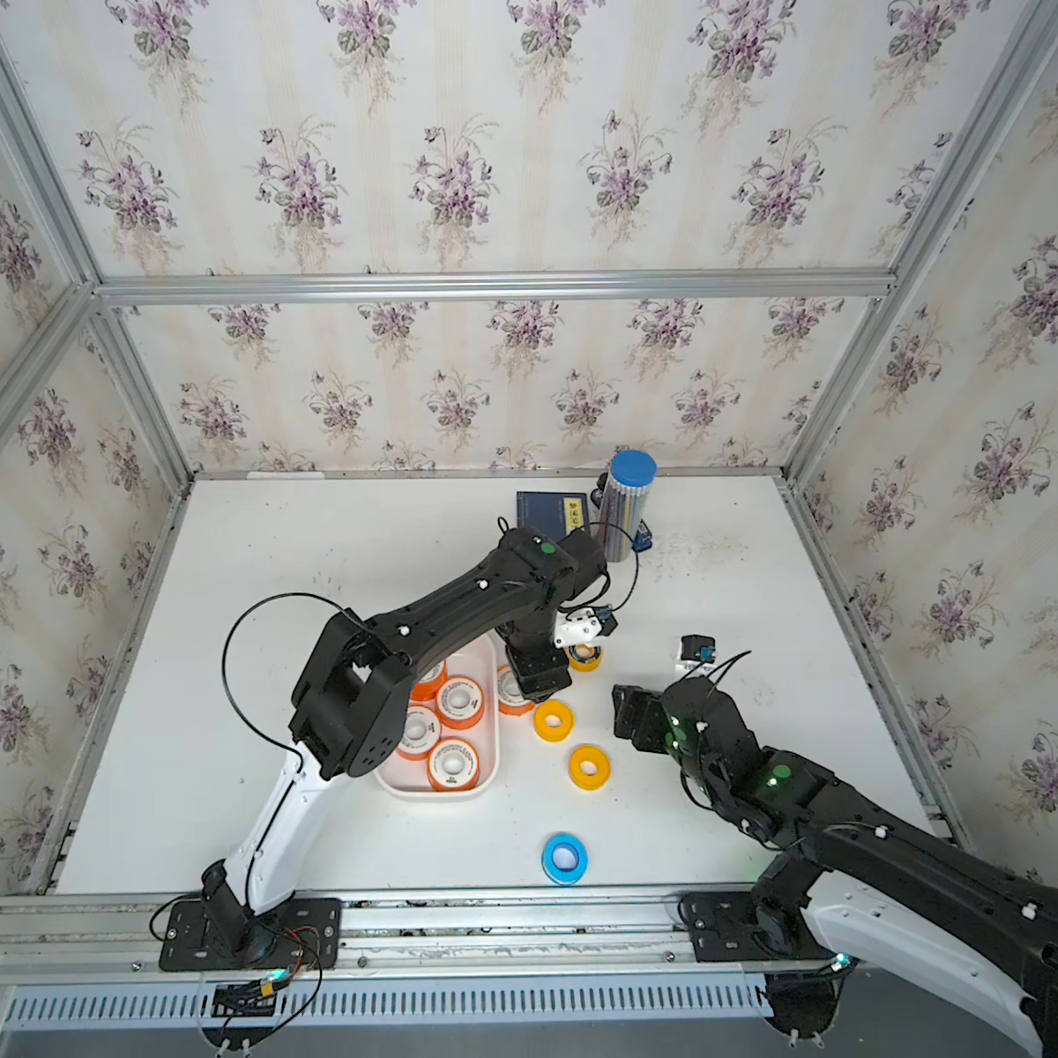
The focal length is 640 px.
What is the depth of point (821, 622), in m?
1.047
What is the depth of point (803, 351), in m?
1.090
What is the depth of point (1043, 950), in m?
0.430
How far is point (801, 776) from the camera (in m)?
0.600
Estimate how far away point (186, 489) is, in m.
1.241
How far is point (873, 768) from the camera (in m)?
0.594
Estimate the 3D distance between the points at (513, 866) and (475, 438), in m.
0.729
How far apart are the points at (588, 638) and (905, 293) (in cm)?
71.6
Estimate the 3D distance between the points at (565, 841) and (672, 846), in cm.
13.9
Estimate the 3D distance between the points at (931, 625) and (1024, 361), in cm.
38.1
